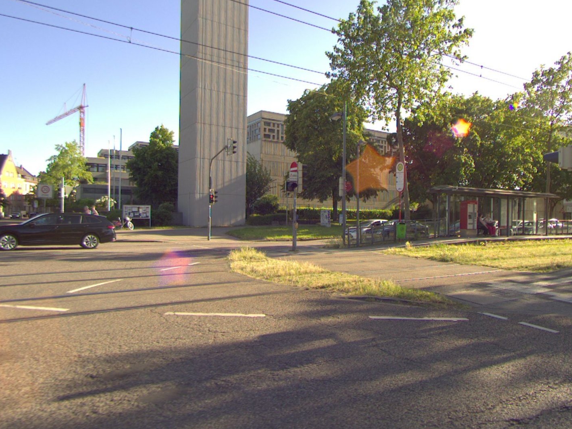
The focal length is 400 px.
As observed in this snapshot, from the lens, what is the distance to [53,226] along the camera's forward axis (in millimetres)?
16131

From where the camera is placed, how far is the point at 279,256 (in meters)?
11.9

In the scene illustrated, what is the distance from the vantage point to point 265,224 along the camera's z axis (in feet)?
106

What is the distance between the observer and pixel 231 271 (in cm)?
886

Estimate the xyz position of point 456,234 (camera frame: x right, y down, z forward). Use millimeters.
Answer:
(8533, 937, 19792)

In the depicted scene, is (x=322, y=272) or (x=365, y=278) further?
(x=322, y=272)

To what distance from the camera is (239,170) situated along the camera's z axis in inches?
1481

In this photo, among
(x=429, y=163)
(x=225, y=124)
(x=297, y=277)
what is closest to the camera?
(x=297, y=277)

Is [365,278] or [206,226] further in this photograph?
[206,226]

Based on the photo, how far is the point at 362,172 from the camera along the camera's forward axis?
148 feet

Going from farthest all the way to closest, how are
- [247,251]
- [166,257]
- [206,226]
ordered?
[206,226] → [247,251] → [166,257]

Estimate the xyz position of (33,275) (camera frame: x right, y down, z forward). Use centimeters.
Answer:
(-524, 121, 828)

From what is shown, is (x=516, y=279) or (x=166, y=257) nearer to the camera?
(x=516, y=279)

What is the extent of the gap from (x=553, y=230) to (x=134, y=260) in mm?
26727

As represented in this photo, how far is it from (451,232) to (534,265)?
10.9 meters

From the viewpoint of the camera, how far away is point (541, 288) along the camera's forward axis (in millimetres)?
7536

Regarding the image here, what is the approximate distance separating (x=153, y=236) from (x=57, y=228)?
278 inches

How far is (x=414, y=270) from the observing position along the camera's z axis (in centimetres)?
954

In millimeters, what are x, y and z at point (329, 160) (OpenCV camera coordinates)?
(5066, -6003, 45511)

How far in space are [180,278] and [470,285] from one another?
5.73 metres

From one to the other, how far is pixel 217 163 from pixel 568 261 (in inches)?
1166

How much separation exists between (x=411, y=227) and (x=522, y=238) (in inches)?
222

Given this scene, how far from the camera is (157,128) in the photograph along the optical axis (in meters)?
66.6
